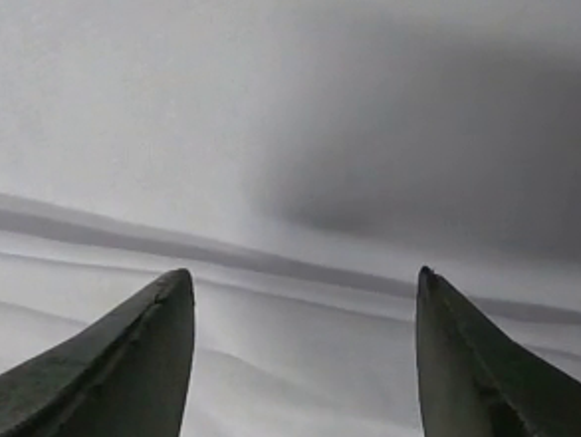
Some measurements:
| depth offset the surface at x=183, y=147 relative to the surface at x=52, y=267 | -1.0 inches |
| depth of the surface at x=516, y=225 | 6.5 inches |
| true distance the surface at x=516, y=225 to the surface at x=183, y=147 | 2.9 inches |
